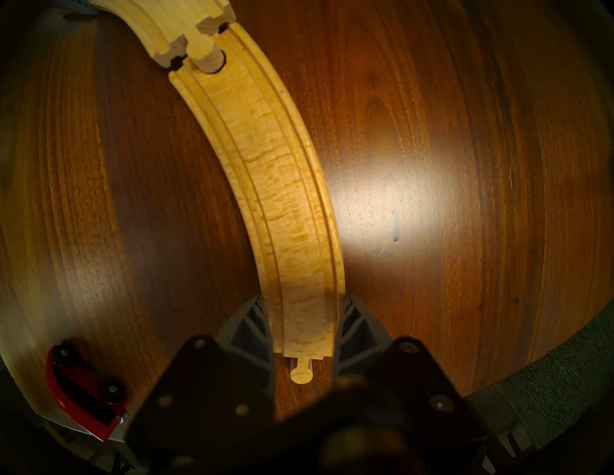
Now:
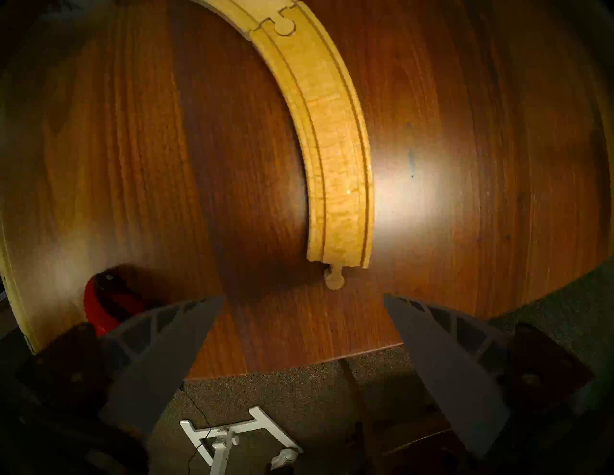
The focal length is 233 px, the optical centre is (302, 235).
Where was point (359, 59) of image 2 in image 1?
[321, 91]
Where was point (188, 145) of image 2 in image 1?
[118, 214]
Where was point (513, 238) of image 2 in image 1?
[521, 299]
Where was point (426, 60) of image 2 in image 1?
[413, 85]
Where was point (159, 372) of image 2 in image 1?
on the gripper
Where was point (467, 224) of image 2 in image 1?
[467, 291]
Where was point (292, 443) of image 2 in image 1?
hidden
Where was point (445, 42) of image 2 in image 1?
[438, 57]
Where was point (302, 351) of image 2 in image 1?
hidden
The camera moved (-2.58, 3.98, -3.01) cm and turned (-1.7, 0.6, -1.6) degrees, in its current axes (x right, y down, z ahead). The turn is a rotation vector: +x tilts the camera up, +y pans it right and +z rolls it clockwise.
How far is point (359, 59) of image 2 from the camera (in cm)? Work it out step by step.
Match in image 1: (321, 91)
Lens distortion: too large to triangulate
Depth by eye ≈ 13.4 cm
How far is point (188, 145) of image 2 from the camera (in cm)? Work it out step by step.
Match in image 1: (118, 214)
Lens distortion: too large to triangulate
Depth by eye ≈ 14.1 cm
